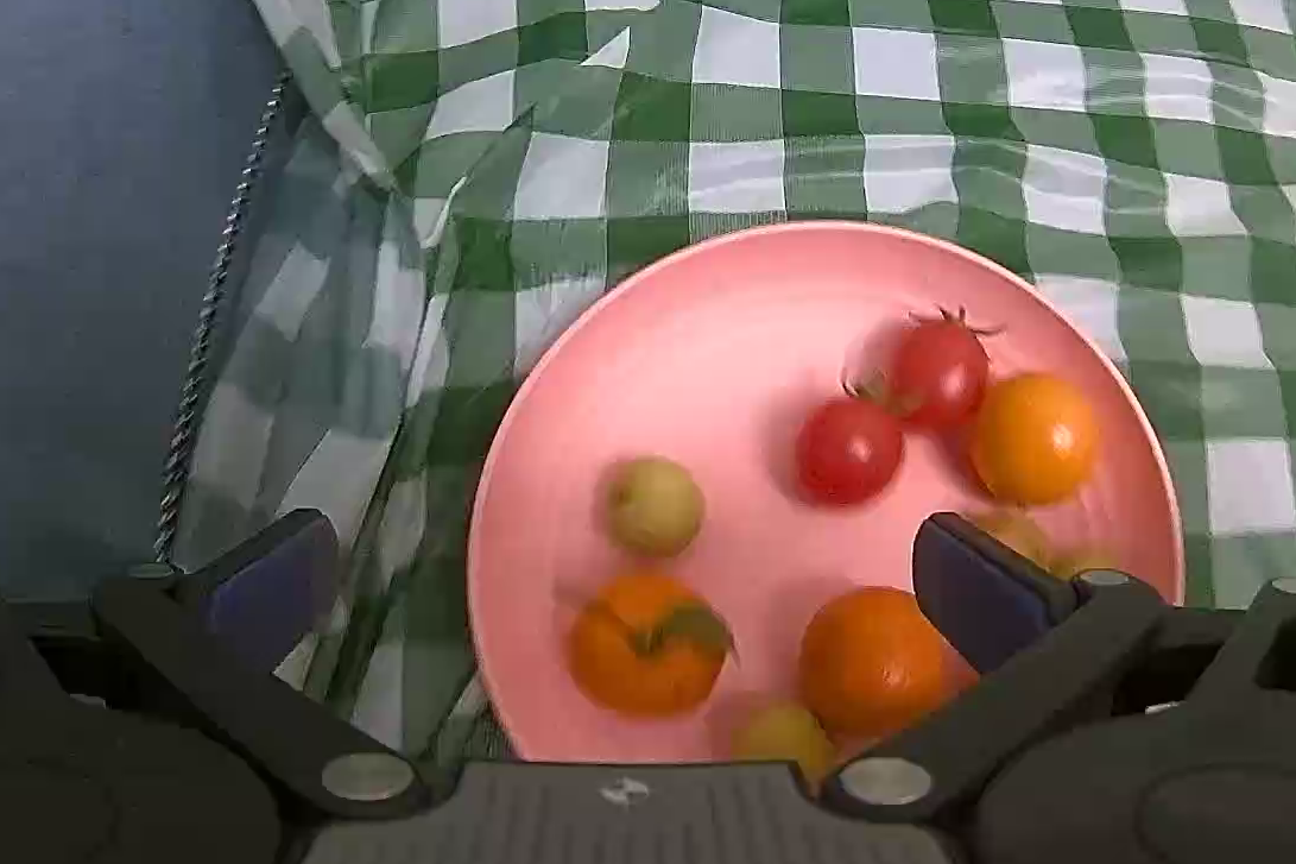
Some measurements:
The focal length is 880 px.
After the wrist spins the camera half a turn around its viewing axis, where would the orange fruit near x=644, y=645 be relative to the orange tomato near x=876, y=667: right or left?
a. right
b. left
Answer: a
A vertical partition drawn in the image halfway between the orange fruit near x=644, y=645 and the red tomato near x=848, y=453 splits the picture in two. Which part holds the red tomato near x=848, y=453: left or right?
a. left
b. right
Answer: b
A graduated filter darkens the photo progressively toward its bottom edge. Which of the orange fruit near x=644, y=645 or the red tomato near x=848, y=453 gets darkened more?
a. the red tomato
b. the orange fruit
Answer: b
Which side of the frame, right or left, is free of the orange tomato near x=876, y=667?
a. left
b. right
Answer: a
